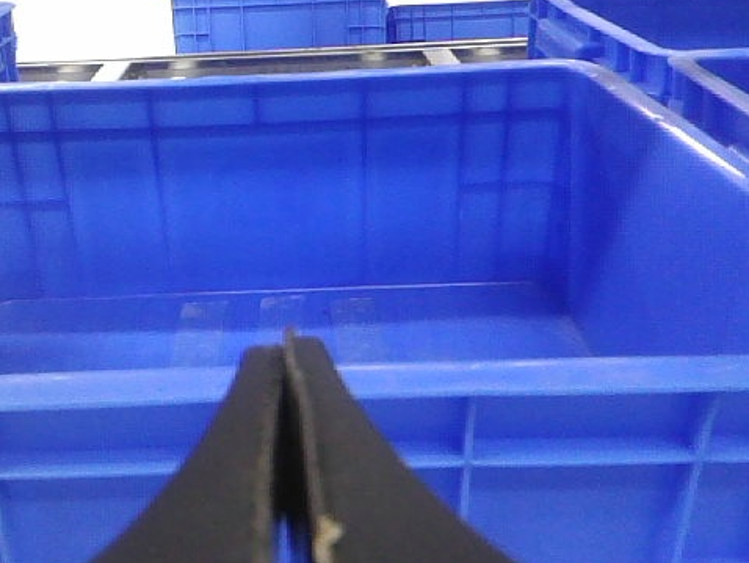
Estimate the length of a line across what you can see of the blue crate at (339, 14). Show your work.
Physical size ≈ 42.7 cm
Edge pixels: (174, 23), (386, 13)
Size in pixels = √((386 − 174)² + (23 − 13)²) = 212 px
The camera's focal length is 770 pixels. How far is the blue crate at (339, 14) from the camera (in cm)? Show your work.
Depth = focal length × physical size / size in pixels = 770 × 42.7 / 212 = 155.1 cm
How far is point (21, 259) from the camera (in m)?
0.549
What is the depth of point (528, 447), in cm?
22.1
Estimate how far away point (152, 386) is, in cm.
21.4
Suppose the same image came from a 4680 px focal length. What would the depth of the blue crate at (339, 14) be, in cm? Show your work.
Depth = focal length × physical size / size in pixels = 4680 × 42.7 / 212 = 942.6 cm
